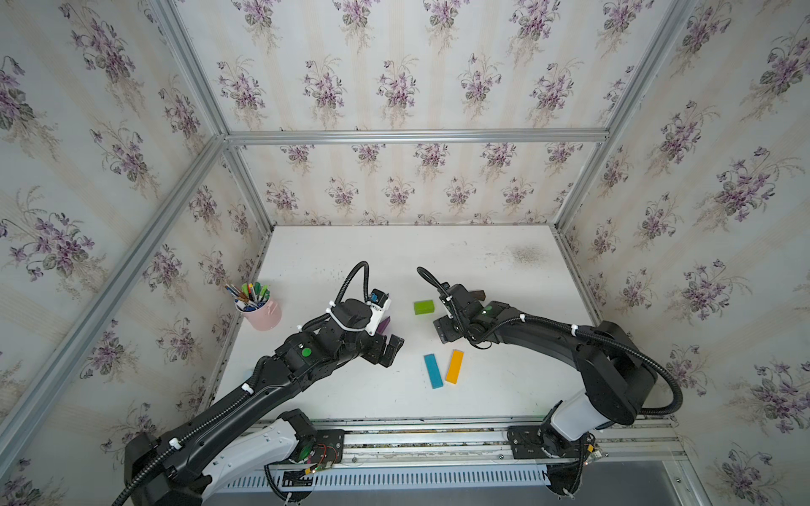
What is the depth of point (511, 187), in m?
1.15
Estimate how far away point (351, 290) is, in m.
0.55
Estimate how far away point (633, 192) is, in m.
0.91
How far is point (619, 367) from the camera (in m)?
0.48
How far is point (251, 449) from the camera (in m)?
0.54
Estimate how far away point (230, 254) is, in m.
1.00
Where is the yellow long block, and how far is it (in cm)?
(454, 367), 87.5 cm
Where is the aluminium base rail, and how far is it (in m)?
(449, 454), 0.737 m
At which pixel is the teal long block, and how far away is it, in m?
(430, 361), 0.873 m
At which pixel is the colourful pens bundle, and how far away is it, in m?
(253, 297), 0.901 m
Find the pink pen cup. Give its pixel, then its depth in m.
(267, 317), 0.881 m
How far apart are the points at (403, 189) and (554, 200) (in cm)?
58.9
